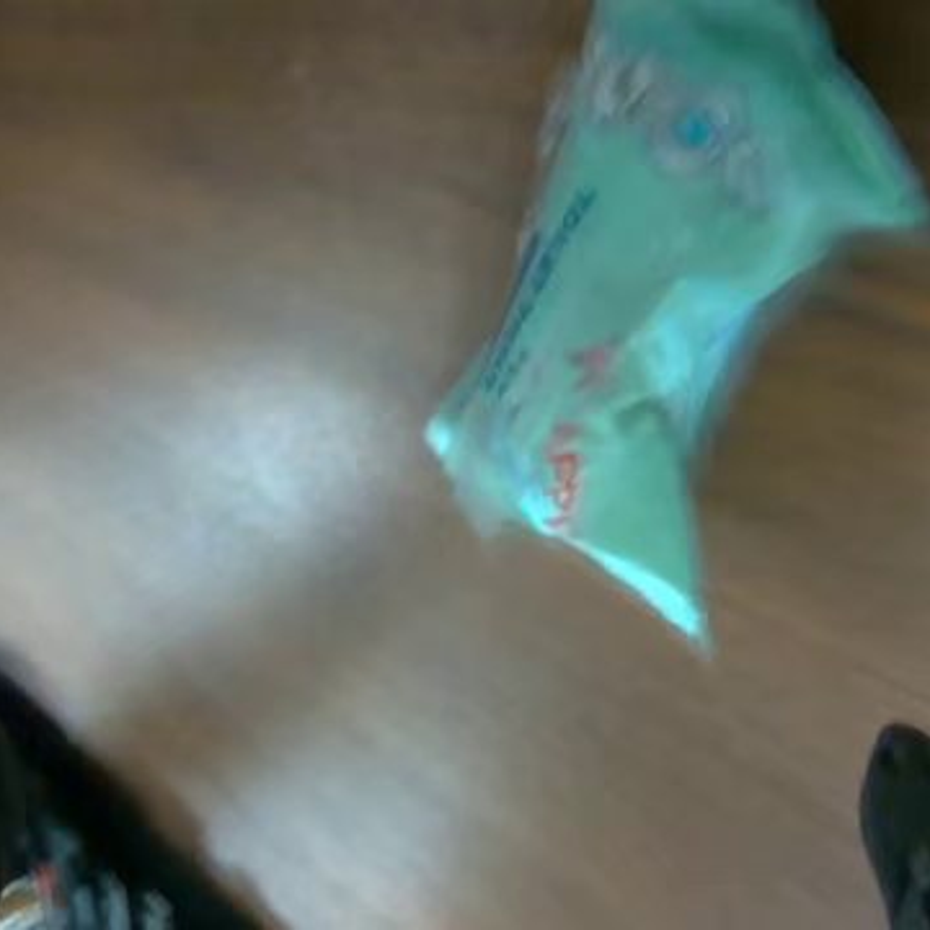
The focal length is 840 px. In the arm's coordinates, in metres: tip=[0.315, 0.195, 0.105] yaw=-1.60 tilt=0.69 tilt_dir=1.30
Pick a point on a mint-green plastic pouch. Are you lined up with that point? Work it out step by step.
Mint-green plastic pouch: pixel (729, 164)
Going straight down, the gripper lands at: (768, 512)
Gap right in the image: about 0.001 m
Gap up in the image: about 0.069 m
Image right, in the arm's axes = (cos(yaw), sin(yaw)) = (cos(-1.60), sin(-1.60)) = (-0.029, -1.000)
Image up, in the arm's axes = (-sin(yaw), cos(yaw)) = (1.000, -0.029)
Move = gap right * image right + gap up * image up = 0.001 * (-0.029, -1.000) + 0.069 * (1.000, -0.029) = (0.069, -0.003) m
Target = tip + move = (0.315, 0.195) + (0.069, -0.003) = (0.384, 0.192) m
Length of the move = sqrt(0.069^2 + (-0.003)^2) = 0.069 m
Lined up (within 0.02 m)? 0.069 >= 0.02, so no
